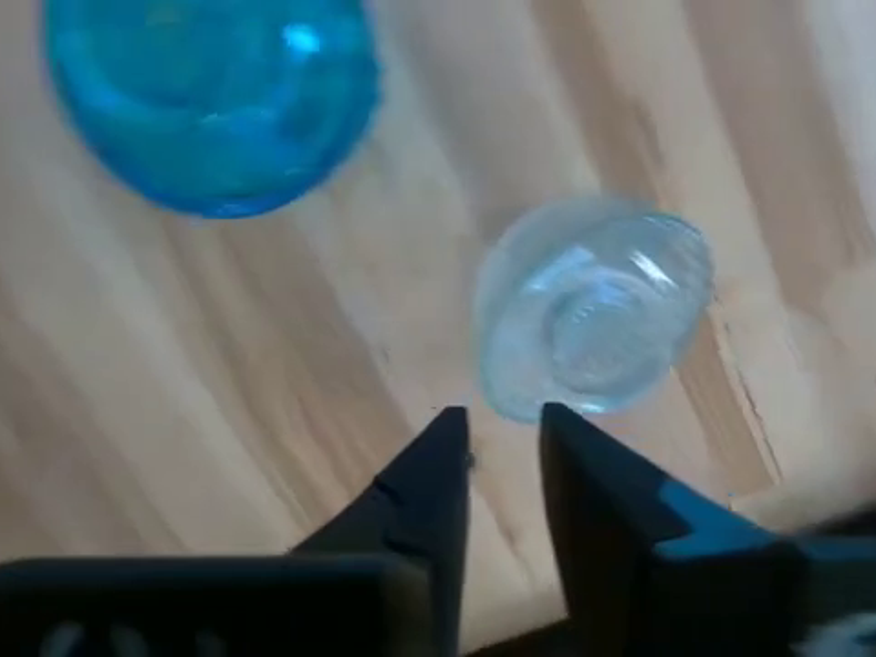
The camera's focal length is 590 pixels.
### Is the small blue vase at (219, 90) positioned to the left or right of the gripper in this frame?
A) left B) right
A

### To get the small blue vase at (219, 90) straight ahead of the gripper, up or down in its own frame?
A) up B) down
A

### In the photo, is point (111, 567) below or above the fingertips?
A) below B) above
A

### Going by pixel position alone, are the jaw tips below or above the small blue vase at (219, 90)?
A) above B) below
B

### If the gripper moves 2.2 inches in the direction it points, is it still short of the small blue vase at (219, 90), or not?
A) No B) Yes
A

